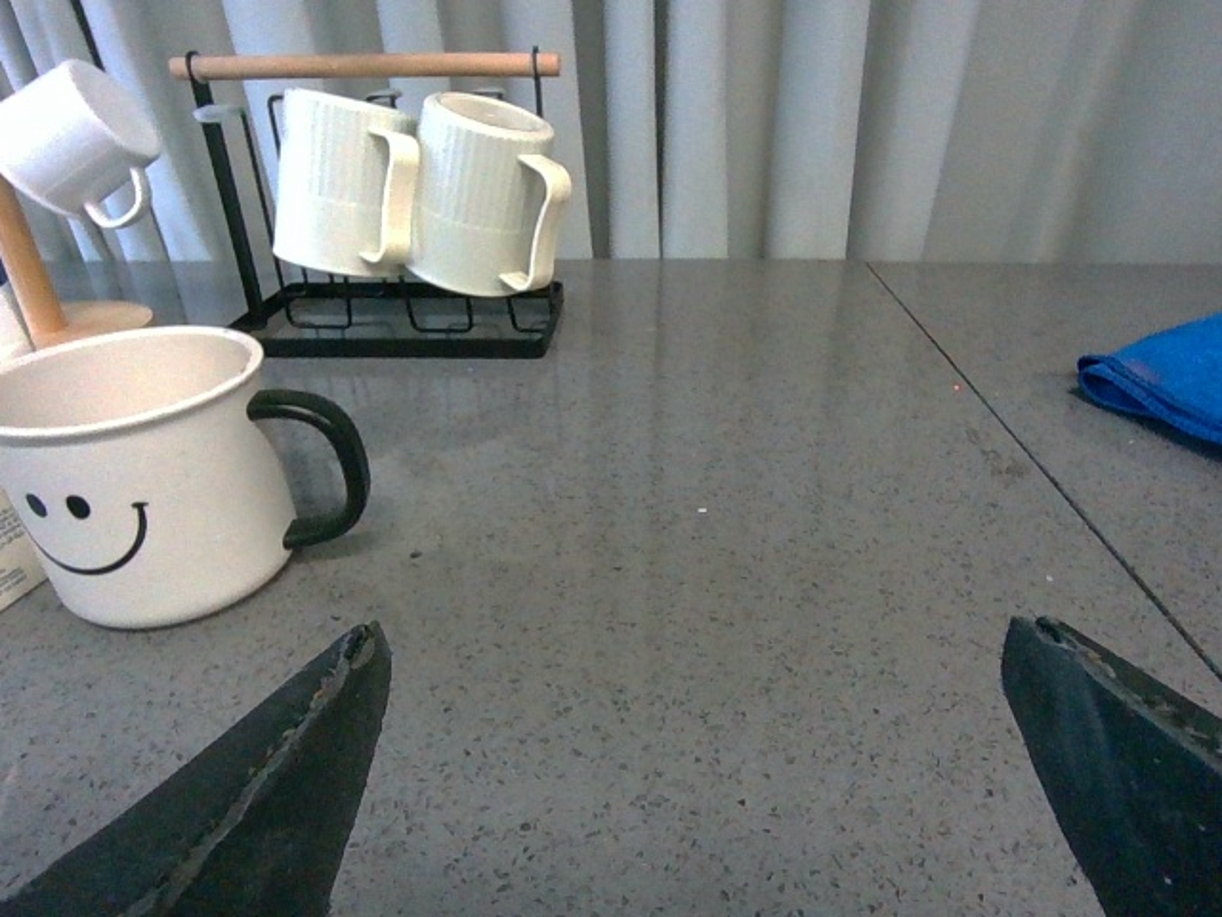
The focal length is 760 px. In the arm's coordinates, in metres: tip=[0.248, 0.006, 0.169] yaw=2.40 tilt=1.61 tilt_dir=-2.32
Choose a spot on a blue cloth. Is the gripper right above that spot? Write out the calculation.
Blue cloth: at (1165, 377)
Spot straight below the gripper: below the image
Offset right in the image ≈ 0.292 m
Offset up in the image ≈ 0.309 m
Image right, in the arm's axes = (cos(yaw), sin(yaw)) = (cos(2.40), sin(2.40)) = (-0.737, 0.675)
Image up, in the arm's axes = (-sin(yaw), cos(yaw)) = (-0.675, -0.737)
Move = offset right * image right + offset up * image up = 0.292 * (-0.737, 0.675) + 0.309 * (-0.675, -0.737) = (-0.424, -0.031) m
Goal = tip + move = (0.248, 0.006) + (-0.424, -0.031) = (-0.176, -0.025) m
Distance to move = sqrt((-0.424)^2 + (-0.031)^2) = 0.425 m
Lined up (within 0.02 m)? 0.425 >= 0.02, so no
